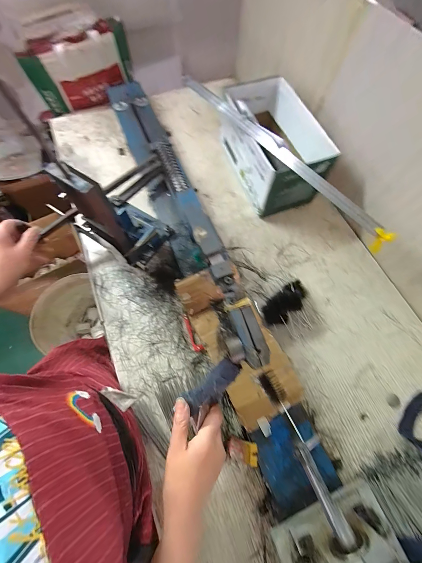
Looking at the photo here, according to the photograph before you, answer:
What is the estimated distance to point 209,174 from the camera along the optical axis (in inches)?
24.99

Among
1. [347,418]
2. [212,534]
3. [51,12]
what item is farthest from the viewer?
[51,12]

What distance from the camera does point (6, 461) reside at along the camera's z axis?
193mm

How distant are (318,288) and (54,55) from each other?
35.26 inches

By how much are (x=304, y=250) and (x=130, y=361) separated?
441 millimetres

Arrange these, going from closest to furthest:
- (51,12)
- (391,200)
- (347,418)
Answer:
(347,418), (391,200), (51,12)

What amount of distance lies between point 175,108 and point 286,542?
3.261 ft

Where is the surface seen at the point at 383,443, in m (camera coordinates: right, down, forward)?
(0.294, 0.275, 0.403)

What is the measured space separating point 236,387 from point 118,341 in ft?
0.792

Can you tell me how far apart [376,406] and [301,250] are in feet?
1.085

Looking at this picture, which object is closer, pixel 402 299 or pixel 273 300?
pixel 273 300

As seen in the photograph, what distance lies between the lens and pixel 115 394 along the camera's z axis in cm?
39.9

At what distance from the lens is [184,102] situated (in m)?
0.736

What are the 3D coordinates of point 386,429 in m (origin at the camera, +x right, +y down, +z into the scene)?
(0.304, 0.257, 0.410)

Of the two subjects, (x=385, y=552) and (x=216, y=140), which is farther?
(x=216, y=140)

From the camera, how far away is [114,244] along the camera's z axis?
388mm

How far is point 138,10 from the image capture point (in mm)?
731

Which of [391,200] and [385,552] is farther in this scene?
[391,200]

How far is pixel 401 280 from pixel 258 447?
43.7cm

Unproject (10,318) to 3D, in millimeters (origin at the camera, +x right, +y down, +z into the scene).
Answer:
(-883, 165, 1046)

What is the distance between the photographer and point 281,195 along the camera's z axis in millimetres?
511

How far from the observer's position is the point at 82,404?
29.4cm

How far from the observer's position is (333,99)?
1.689 feet
